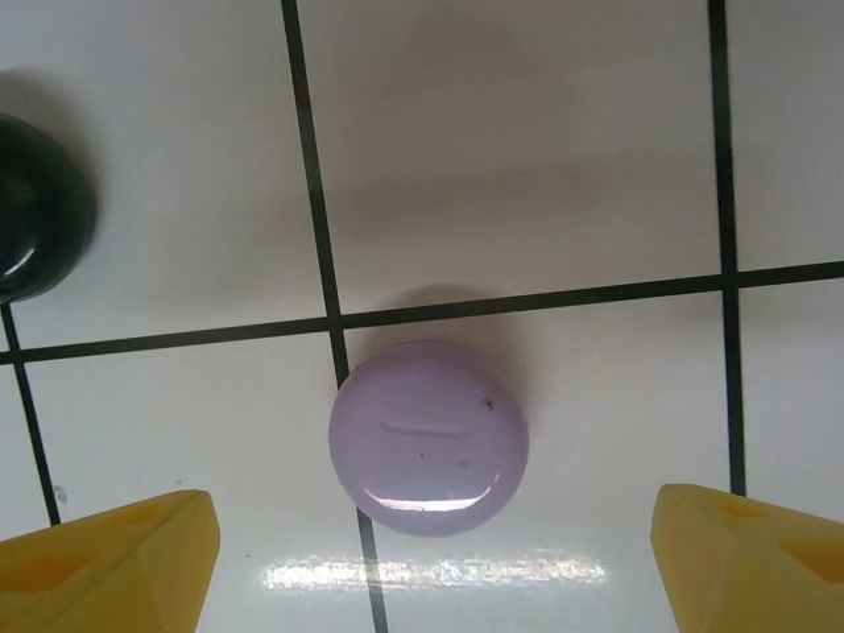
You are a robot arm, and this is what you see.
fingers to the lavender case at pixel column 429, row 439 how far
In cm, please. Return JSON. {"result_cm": 3.0}
